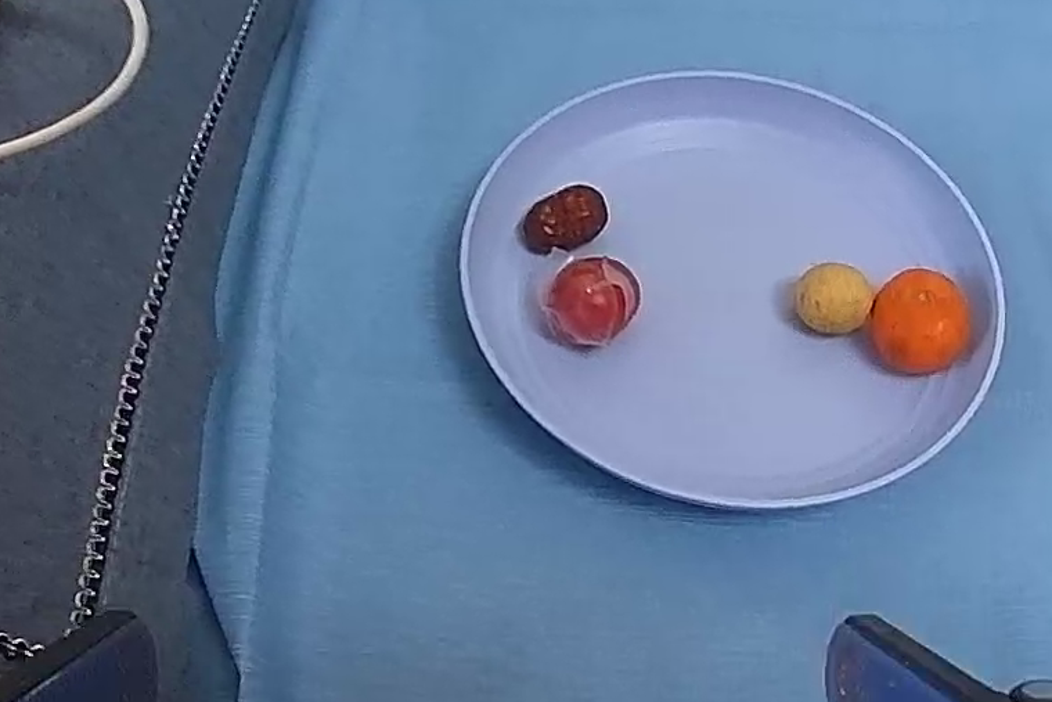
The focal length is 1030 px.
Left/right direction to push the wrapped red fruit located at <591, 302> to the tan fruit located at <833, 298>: right.
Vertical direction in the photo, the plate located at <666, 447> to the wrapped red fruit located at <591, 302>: up.
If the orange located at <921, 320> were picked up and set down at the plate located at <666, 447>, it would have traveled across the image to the left.
